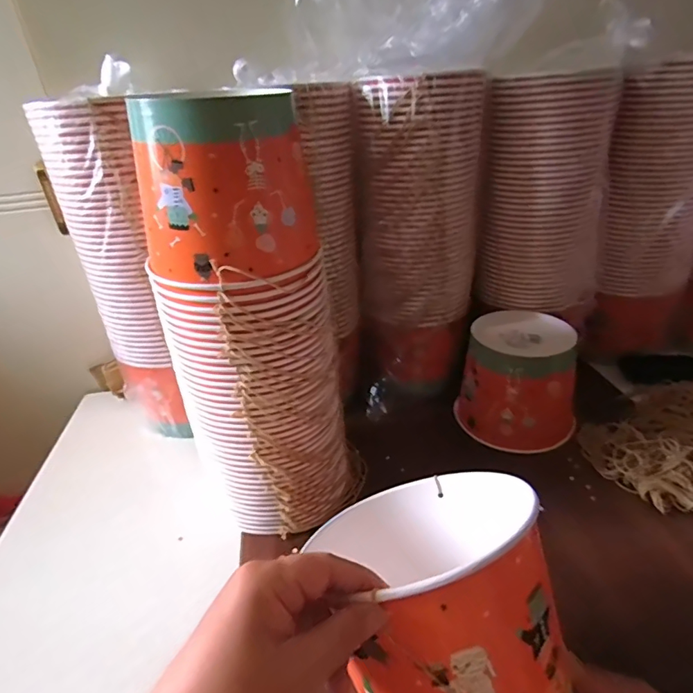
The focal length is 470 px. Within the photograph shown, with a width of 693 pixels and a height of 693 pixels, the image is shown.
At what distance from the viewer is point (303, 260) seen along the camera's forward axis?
40.8 cm

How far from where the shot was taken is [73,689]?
40.4cm

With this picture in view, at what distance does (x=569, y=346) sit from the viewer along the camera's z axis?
1.902ft

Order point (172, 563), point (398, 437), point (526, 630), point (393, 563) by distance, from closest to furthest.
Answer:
point (526, 630) → point (393, 563) → point (172, 563) → point (398, 437)

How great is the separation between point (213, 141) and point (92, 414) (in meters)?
0.57

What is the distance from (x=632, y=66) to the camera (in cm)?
58.2

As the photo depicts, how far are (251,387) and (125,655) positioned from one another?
0.895 feet

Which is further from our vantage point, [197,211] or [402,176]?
[402,176]

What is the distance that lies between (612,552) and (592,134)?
0.48m

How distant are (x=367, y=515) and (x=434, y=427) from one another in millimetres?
294

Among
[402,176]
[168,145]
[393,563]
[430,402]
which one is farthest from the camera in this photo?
[430,402]

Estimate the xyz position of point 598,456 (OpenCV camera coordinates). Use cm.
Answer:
(31.7, 13.8, 58.6)

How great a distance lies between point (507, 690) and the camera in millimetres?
253

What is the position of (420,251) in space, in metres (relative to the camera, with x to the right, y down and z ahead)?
(0.095, -0.122, 0.602)

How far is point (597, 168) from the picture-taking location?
58.2 centimetres

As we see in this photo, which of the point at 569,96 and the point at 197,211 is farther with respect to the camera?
the point at 569,96

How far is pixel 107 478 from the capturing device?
2.068ft

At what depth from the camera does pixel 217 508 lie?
557 mm

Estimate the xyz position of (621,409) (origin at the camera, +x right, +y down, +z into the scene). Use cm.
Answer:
(42.0, 9.7, 71.1)

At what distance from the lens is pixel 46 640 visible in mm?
439

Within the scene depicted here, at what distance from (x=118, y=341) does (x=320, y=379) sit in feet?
1.01

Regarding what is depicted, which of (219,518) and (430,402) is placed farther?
(430,402)

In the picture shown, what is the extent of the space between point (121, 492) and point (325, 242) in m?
0.42
